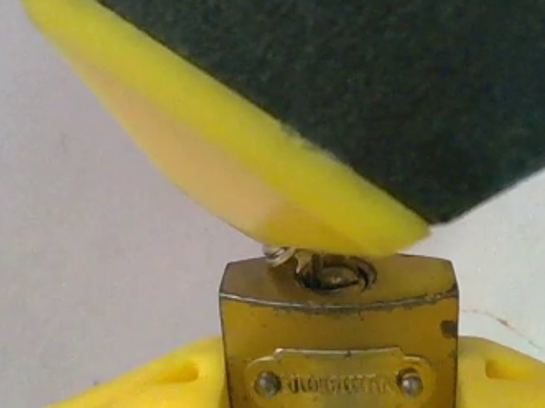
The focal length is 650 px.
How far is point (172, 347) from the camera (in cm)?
21.1
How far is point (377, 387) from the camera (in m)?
0.079
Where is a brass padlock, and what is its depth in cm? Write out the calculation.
Location: (338, 343)
Opposite edges: (226, 359), (455, 359)
Size in pixels = 455 − 226 = 229 px
Actual size ≈ 2.9 cm
Distance = focal length × actual size / size in pixels = 650 × 2.9 / 229 = 8.2 cm
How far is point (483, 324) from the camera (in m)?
0.194
